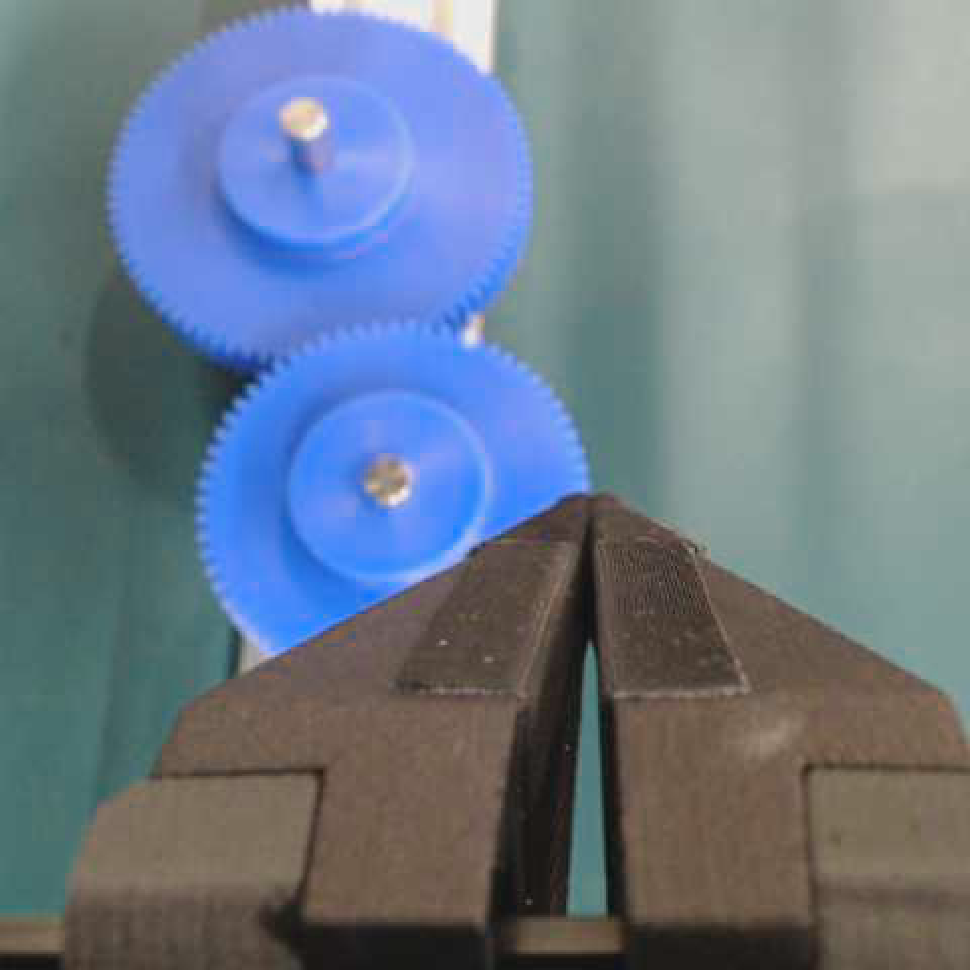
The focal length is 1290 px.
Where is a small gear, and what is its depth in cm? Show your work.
Pixel: (320, 172)
Edges: (110, 221), (523, 136)
Apparent size = sqrt((523 - 110)^2 + (221 - 136)^2) = 422 px
Real size: about 12.6 cm
Distance from the camera = focal length * real size / apparent size = 1290 * 12.6 / 422 = 38.5 cm
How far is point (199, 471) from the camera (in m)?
0.41
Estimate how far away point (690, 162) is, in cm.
46.2
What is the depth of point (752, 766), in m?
0.09
